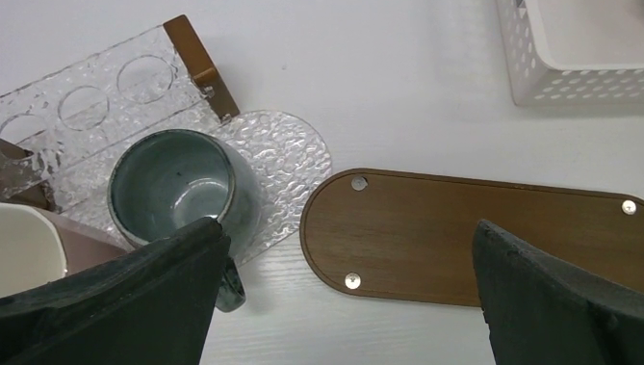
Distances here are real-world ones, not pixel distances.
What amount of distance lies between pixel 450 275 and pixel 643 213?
0.170 meters

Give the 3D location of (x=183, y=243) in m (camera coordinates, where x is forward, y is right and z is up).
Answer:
(0.121, -0.038, -0.017)

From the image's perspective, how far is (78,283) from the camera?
9.3 centimetres

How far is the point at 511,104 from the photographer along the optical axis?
1.235ft

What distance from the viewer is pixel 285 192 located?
0.363 m

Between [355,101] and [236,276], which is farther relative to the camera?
[355,101]

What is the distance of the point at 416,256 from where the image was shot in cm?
31.9

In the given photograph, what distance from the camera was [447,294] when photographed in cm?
31.1

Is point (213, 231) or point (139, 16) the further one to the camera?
point (139, 16)

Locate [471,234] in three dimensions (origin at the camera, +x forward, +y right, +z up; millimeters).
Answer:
(320, 118, -41)

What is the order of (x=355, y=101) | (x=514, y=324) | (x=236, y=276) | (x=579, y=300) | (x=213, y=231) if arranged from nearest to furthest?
(x=579, y=300) → (x=514, y=324) → (x=213, y=231) → (x=236, y=276) → (x=355, y=101)

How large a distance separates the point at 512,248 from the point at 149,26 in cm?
41.1

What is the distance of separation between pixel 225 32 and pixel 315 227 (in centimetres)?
21.6

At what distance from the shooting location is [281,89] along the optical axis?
0.391 m

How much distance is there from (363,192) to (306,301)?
0.100 meters

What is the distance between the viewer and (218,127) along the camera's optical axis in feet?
1.226

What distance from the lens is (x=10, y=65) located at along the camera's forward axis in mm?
410

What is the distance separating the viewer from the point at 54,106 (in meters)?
0.322

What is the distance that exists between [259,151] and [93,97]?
130 mm

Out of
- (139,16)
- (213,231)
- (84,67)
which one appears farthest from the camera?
(139,16)

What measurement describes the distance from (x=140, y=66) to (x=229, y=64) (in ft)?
0.302

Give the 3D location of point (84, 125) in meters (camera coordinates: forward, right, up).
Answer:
(0.318, -0.172, 0.041)

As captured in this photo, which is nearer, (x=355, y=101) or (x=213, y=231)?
(x=213, y=231)
